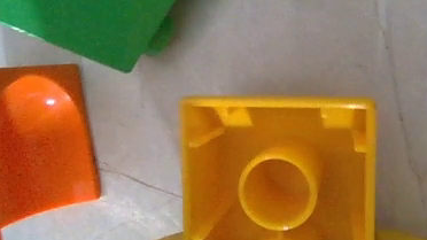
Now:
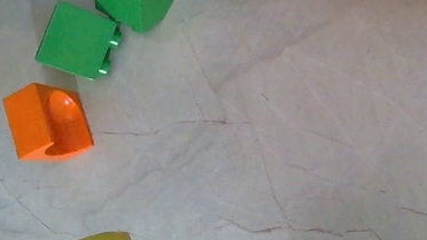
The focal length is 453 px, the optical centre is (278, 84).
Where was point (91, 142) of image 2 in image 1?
[94, 190]
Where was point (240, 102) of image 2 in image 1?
out of view
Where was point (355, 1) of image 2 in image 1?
out of view
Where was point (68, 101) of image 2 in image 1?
[53, 97]
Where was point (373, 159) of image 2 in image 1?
out of view
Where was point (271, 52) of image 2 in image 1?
out of view
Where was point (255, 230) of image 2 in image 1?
out of view
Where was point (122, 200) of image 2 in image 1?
out of view
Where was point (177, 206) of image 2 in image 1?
out of view
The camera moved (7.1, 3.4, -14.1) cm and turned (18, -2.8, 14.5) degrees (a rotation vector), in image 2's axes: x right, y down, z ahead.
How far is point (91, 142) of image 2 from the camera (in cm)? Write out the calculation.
In image 1: (94, 190)
Lens distortion: small
Corrected for the turn = (94, 190) rotated by (-18, 2.8, -14.5) degrees = (149, 402)
Shift in y = 402 - 142 = 260 px
Pixels from centre = 402 - 84 = 318 px
Depth = (focal length · move down - pixels from centre · move ahead) / shift = (453 · 3.4 - 318 · (-14.1)) / 260 = (1540.2 - (-4483.8)) / 260 = 6024 / 260 = 23.2 cm
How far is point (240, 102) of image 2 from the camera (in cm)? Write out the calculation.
In image 1: out of view, so can't triangulate
Depth by eye ≈ 21.7 cm
